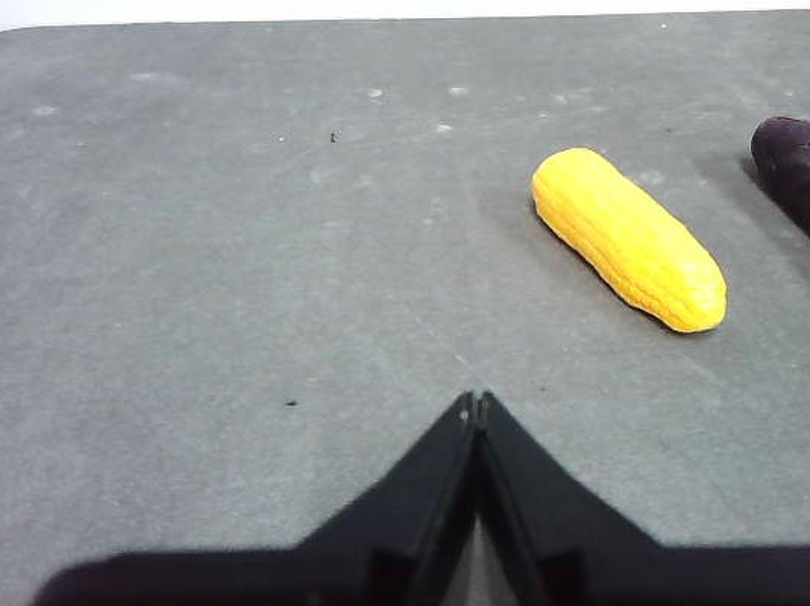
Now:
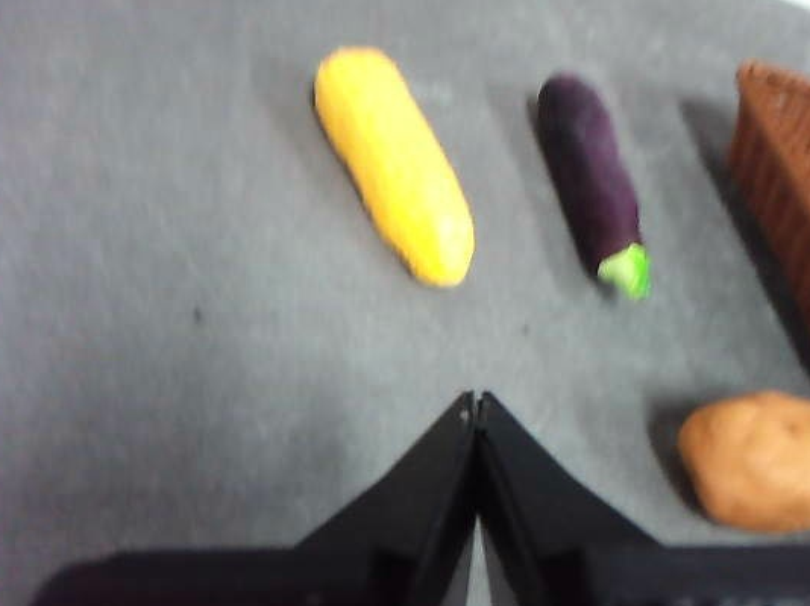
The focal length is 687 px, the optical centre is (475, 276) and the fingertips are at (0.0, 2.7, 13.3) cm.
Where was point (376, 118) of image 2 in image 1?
[593, 195]
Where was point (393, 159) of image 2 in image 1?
[618, 222]
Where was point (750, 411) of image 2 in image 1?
out of view
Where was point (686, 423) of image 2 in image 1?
out of view
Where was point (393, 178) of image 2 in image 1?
[622, 239]
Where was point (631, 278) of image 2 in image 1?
out of view
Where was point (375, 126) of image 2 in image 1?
[594, 201]
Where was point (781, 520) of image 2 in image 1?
out of view
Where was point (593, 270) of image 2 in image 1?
out of view
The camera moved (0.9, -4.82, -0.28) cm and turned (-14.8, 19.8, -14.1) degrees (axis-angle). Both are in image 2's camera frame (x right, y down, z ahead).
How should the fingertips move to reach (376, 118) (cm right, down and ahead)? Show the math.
Same point in image 1: (593, 195)
Lens distortion: small
With the camera's turn undone = (593, 195) rotated by (14.8, -19.8, 14.1) degrees = (395, 10)
Parallax in y = 10 − 118 = -108 px
Pixels from centre = 10 − 276 = -266 px
Depth = (focal length × move down − pixels from centre × move ahead) ÷ parallax = (687 × (-4.82) − (-266) × (-0.28)) ÷ (-108) = (-3311.34 − 74.48) ÷ (-108) = -3385.82 ÷ (-108) = 31.4 cm
Right of the camera = (x − centre x) × depth ÷ focal length = (376 − 475) × 31.4 ÷ 687 = -4.5 cm
Down from the camera = (y − centre y) × depth ÷ focal length = (118 − 276) × 31.4 ÷ 687 = -7.2 cm
Offset = (right, down, depth) − fingertips = (-4.5, -7.2, 31.4) − (0.0, 2.7, 13.3) = (-4.5, -9.9, 18.1) cm
Between the fingers? no
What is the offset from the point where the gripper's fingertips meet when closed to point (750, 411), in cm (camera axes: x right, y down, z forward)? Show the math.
Same point in image 1: out of view, so can't triangulate
Depth by eye ≈ 28.8 cm
Right of the camera = (x − centre x) × depth ÷ focal length = (750 − 475) × 28.8 ÷ 687 = 11.5 cm
Down from the camera = (y − centre y) × depth ÷ focal length = (411 − 276) × 28.8 ÷ 687 = 5.7 cm
Offset = (right, down, depth) − fingertips = (11.5, 5.7, 28.8) − (0.0, 2.7, 13.3) = (11.5, 3.0, 15.5) cm
Between the fingers? no
